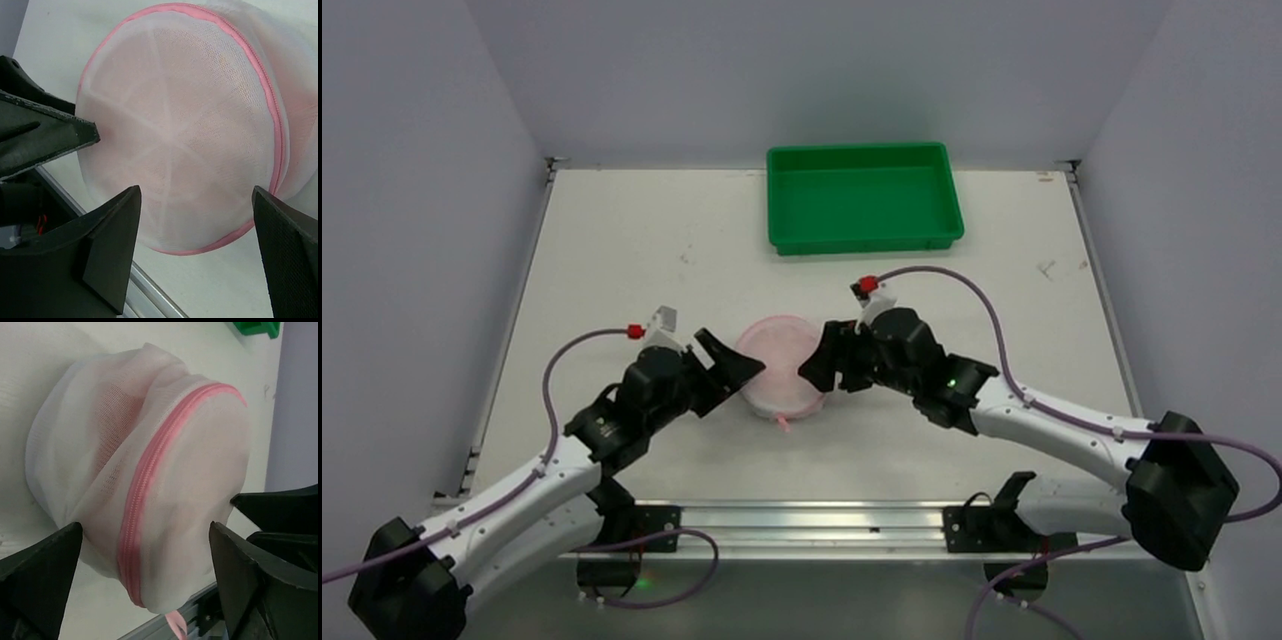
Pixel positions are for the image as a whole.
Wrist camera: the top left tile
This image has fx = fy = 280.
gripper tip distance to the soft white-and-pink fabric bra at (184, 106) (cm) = 5
